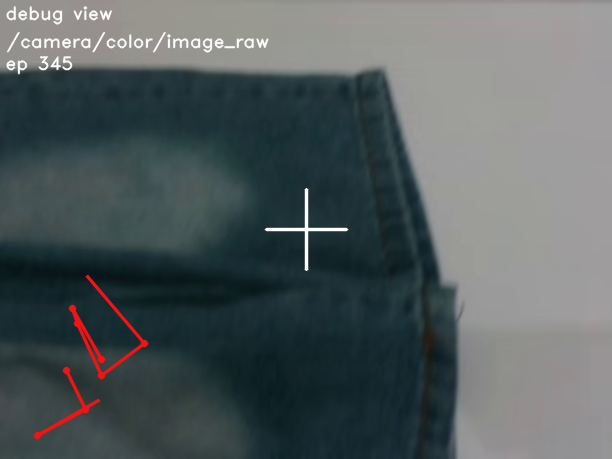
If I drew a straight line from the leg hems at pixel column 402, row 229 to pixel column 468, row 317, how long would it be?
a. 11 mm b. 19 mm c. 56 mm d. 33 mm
c

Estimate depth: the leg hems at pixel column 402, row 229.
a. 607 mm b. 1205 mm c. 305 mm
c

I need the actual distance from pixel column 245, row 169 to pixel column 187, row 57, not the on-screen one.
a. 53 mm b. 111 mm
b

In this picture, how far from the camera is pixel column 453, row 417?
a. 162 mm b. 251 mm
b

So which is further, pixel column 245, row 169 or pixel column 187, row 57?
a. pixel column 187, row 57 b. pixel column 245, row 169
a

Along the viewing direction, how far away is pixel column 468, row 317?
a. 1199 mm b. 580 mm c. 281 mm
c

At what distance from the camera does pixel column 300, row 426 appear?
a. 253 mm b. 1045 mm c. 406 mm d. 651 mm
a

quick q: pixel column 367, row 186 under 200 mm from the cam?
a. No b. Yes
a

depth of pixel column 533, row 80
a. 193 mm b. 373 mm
b

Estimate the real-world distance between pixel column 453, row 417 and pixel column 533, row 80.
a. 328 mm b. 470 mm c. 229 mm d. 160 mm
c

